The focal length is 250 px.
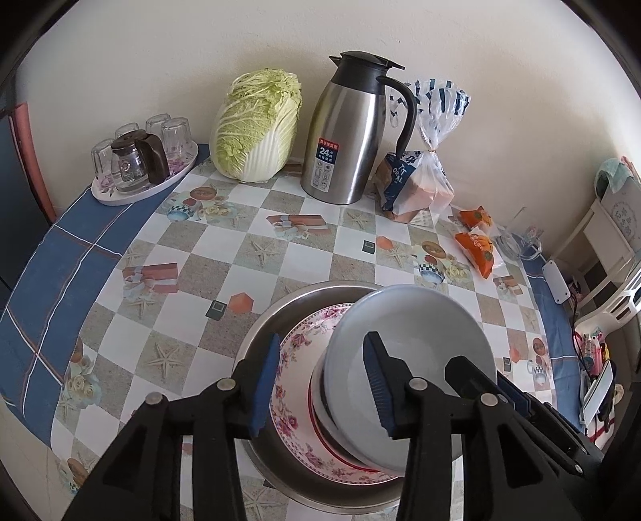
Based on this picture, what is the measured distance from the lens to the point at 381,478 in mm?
149

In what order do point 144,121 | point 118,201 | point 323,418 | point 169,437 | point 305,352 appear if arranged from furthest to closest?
point 144,121 > point 118,201 > point 305,352 > point 323,418 > point 169,437

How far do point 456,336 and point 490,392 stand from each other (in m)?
0.053

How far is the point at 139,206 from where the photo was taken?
35.0 centimetres

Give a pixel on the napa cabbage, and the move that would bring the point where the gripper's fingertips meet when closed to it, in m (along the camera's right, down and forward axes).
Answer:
(257, 124), offset (-0.095, -0.263, 0.183)

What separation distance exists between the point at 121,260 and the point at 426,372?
15.93 inches

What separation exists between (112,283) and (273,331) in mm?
259

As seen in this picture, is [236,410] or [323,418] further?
[323,418]

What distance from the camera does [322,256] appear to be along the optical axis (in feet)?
1.164

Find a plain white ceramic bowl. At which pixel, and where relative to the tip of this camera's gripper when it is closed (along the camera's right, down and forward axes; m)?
(405, 341), offset (0.058, 0.009, 0.024)

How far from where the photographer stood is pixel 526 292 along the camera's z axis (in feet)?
1.336

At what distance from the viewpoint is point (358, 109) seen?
0.310m

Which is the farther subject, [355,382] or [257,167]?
[257,167]

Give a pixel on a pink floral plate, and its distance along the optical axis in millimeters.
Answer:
(299, 361), 224 millimeters

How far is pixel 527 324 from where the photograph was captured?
35.2 centimetres

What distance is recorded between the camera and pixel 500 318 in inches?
13.79

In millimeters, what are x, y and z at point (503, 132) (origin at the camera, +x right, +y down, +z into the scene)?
(411, -320, 361)

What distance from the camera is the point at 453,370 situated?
0.127 meters

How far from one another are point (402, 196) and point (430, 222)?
0.317 ft

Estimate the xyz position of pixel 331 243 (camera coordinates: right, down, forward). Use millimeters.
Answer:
(18, -49, 371)

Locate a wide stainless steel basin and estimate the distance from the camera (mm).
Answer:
(265, 321), 218 mm

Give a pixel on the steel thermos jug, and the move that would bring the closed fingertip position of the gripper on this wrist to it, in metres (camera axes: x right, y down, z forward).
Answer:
(353, 132), offset (0.053, -0.257, 0.205)
